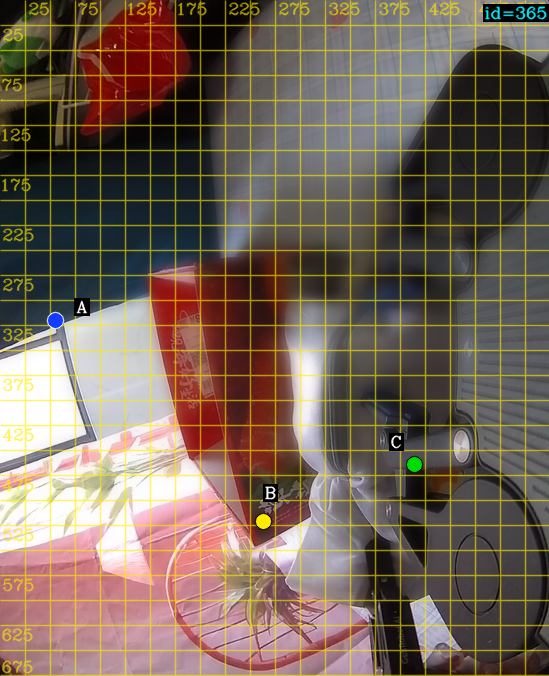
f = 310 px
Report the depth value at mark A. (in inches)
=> 15.7 in
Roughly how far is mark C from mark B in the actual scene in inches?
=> 11.3 in
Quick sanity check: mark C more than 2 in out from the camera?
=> yes
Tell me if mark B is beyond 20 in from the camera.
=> no
